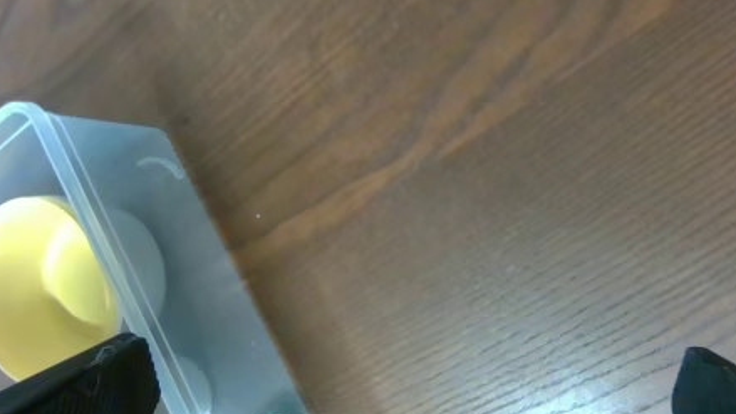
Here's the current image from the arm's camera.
3D dist the surface at <515, 93> to the surface at <495, 389> (millimeters) = 161
the surface at <642, 362> compared to the surface at <378, 285>, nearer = surface at <642, 362>
depth to the surface at <108, 93> (millimeters) = 392
the surface at <379, 315> camera distance (millimeters) = 322
